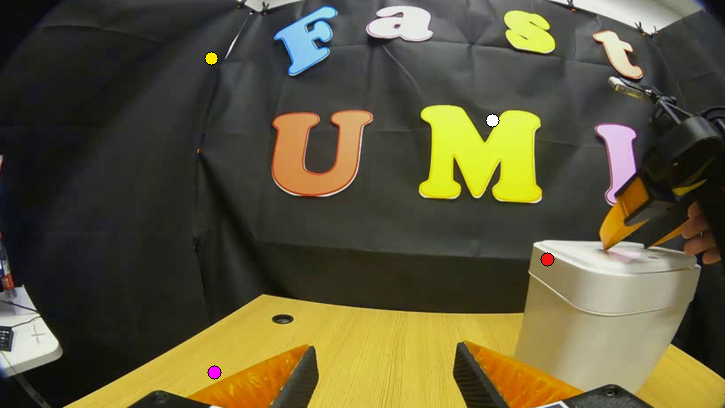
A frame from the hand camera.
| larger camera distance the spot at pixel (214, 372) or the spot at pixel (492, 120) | spot at pixel (492, 120) |
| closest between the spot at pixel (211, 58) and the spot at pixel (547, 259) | spot at pixel (547, 259) |
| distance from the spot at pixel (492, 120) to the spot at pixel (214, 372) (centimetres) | 92.1 |
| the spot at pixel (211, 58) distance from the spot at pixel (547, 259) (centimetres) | 110.5 |
